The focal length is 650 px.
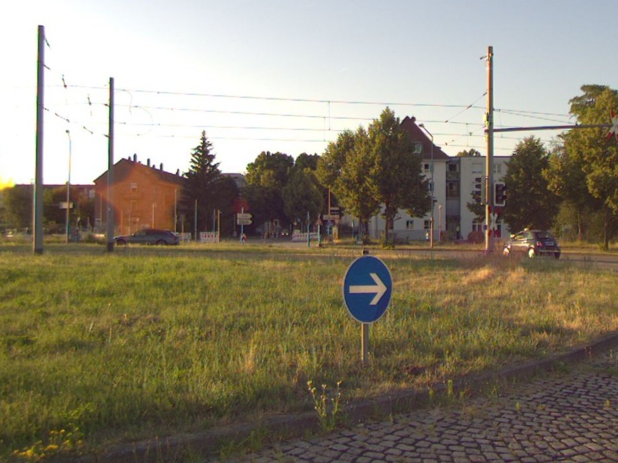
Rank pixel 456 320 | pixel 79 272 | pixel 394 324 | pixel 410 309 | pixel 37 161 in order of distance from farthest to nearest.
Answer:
pixel 37 161
pixel 79 272
pixel 410 309
pixel 456 320
pixel 394 324

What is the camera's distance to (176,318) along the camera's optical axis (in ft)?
25.0

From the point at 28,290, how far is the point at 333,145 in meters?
60.6

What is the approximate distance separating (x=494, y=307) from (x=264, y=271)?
18.0 feet

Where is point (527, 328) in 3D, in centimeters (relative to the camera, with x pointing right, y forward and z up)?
(260, 759, -111)

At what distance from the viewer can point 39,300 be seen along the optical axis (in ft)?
30.2

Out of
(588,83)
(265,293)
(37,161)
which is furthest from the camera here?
(588,83)

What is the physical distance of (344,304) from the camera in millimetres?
5752

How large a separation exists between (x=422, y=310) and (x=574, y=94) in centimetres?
5129

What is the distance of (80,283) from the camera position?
10805 mm

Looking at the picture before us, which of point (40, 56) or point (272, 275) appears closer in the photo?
point (272, 275)

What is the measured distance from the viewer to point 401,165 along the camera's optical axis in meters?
57.4

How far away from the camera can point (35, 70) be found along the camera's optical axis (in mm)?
24967

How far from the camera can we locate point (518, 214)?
198ft

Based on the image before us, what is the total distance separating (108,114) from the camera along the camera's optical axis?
111 feet

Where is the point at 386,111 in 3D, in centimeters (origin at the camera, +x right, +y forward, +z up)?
(716, 5922, 1067)

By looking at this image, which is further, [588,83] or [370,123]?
[370,123]

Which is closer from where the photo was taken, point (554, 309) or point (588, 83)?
point (554, 309)

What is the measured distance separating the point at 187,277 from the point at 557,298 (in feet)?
20.4

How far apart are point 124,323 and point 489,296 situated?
5858 millimetres

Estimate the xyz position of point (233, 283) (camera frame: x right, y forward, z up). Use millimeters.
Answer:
(-1231, 10779, -817)

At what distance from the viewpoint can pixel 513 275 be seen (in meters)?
14.8

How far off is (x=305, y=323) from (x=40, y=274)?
688 cm
